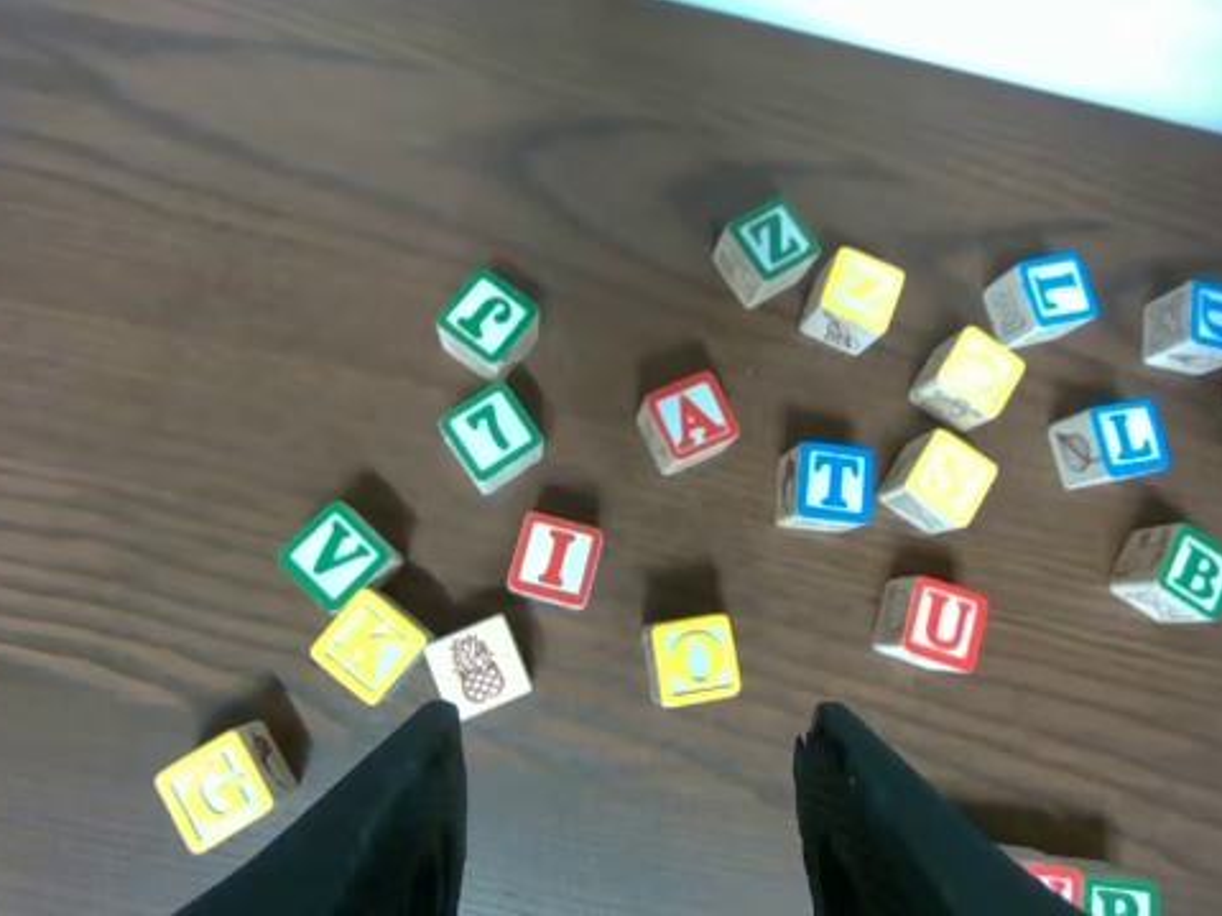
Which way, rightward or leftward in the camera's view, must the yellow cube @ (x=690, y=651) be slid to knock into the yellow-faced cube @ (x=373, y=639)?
Leftward.

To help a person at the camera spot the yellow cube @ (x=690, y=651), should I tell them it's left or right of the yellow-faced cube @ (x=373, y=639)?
Right.

